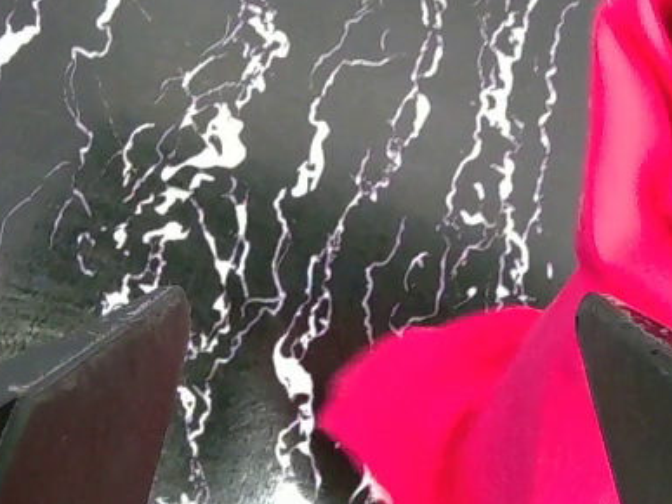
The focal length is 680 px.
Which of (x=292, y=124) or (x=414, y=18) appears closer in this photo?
(x=292, y=124)

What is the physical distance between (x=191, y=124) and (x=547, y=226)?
9.25 inches

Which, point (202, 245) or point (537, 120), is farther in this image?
point (537, 120)

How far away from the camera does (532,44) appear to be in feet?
1.569

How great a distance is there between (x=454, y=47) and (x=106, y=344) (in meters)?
0.397

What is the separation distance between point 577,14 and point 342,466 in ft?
1.217

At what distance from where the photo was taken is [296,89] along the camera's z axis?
0.419 meters

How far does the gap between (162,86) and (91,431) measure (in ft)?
1.053

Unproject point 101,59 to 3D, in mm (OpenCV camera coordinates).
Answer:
(-133, -110, 393)

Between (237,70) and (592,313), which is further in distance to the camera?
(237,70)

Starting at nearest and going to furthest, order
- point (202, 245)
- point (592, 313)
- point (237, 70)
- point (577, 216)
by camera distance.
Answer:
point (592, 313) → point (202, 245) → point (237, 70) → point (577, 216)

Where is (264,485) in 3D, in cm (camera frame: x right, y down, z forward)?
(-3.6, 11.9, 35.5)

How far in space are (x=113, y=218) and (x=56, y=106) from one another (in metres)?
0.071

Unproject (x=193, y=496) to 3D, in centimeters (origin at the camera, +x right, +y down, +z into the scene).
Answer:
(-7.0, 12.0, 34.6)

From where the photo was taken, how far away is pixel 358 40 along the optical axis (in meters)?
0.440

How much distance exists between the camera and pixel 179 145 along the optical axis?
1.283 ft

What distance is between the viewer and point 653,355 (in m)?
0.109

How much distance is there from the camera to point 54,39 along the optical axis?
389 millimetres

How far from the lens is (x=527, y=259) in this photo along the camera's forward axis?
42.9 cm

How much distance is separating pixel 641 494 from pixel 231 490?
0.894 feet

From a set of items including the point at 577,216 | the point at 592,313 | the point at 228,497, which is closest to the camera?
the point at 592,313

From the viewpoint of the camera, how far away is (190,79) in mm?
403

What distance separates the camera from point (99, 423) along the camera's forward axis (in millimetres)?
112
